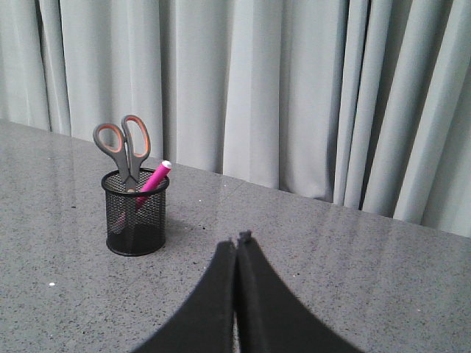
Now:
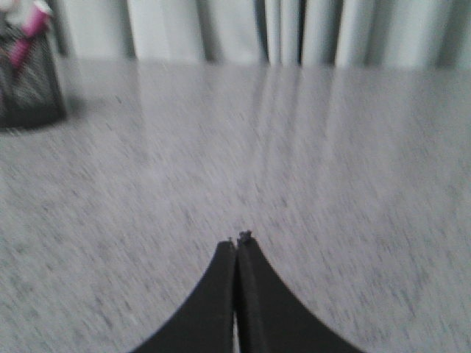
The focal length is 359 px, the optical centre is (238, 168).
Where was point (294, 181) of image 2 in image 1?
out of view
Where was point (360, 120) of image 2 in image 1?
[401, 303]
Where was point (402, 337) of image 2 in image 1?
out of view
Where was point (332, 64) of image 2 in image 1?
[390, 217]
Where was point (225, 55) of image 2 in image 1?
[295, 187]
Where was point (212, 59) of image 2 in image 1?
[284, 187]
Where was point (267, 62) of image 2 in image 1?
[331, 202]
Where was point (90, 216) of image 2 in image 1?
out of view
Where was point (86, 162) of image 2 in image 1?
[175, 304]
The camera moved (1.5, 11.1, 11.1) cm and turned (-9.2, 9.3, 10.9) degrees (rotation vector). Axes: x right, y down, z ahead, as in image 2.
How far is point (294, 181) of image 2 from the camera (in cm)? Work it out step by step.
Same point in image 1: out of view, so can't triangulate
Estimated depth ~ 28.5 cm
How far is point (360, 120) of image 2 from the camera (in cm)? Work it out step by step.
Same point in image 1: (401, 303)
Lens distortion: small
Without the rotation = (401, 303) rotated by (9.2, -9.3, -10.9) degrees = (345, 210)
Disparity in y = 210 - 120 = 90 px
Pixels from centre = 210 - 168 = 42 px
Depth = (focal length * move down - pixels from centre * move ahead) / disparity = (359 * 11.1 - 42 * 11.1) / 90 = (3984.9 - 466.2) / 90 = 3518.7 / 90 = 39.1 cm
